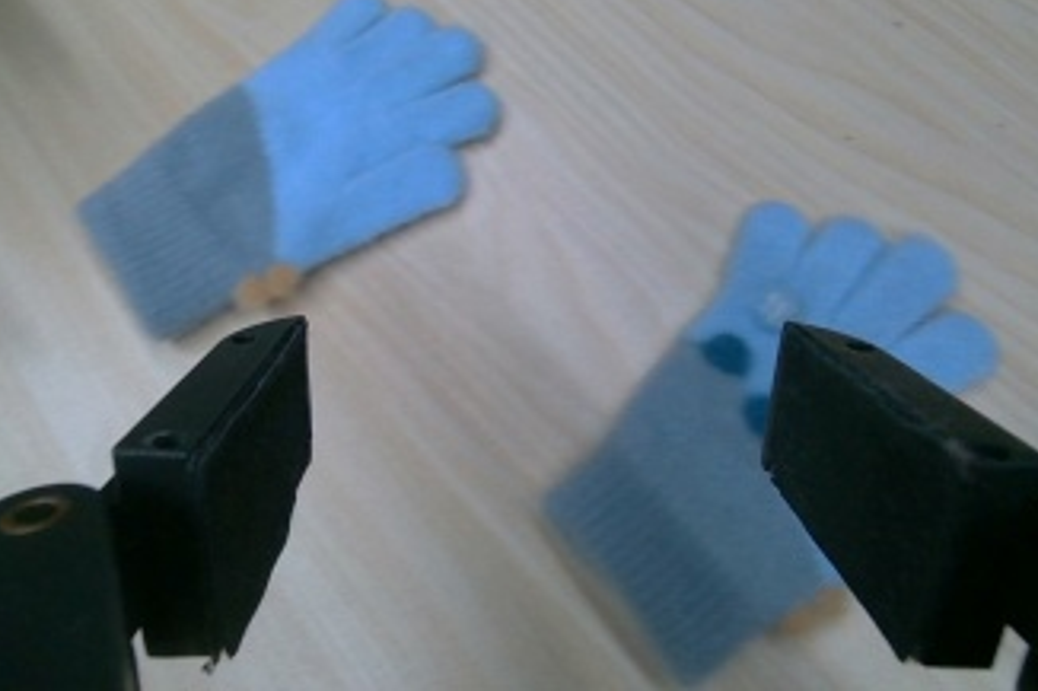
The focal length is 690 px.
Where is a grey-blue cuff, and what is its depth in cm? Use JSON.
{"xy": [176, 218], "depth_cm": 20.9}
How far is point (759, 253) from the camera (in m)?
0.202
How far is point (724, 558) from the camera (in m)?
0.176
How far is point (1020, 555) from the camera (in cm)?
6.5
